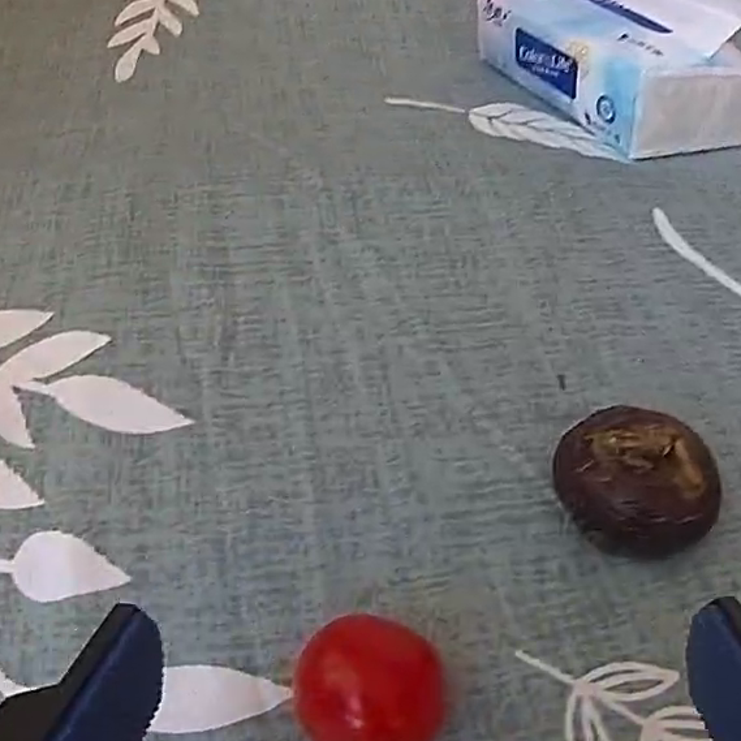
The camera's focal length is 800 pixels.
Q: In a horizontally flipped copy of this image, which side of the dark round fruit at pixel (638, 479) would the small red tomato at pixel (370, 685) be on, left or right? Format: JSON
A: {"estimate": "right"}
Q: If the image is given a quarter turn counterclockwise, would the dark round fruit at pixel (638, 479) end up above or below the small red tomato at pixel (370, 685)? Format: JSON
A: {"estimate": "above"}
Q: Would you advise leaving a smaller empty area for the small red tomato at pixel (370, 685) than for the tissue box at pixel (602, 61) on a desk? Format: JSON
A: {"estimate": "yes"}
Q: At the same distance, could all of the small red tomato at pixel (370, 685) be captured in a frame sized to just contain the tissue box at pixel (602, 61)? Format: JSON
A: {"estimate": "yes"}
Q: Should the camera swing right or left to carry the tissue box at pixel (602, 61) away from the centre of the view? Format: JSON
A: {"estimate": "left"}
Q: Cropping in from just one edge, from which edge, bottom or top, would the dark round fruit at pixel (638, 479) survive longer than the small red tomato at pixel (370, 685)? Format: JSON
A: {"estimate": "bottom"}
